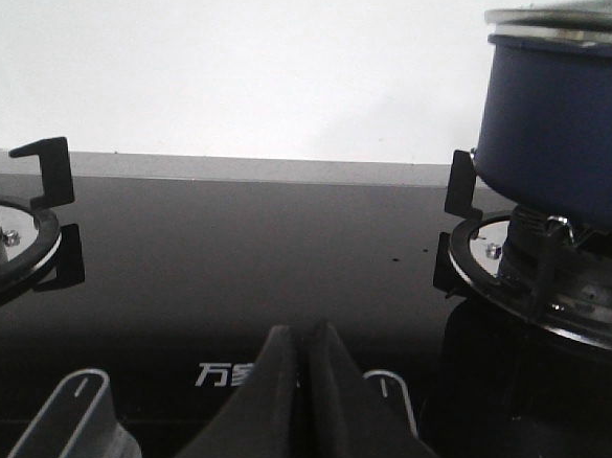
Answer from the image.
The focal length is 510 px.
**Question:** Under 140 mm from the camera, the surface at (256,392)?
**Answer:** Yes

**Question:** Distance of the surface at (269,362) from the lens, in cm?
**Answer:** 9.4 cm

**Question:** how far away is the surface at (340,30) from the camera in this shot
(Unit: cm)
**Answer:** 51.4 cm

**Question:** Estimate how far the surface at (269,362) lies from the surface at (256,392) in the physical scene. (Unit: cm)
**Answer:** 1.1 cm

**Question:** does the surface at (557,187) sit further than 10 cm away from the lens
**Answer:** Yes

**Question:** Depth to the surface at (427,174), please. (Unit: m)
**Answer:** 0.536 m

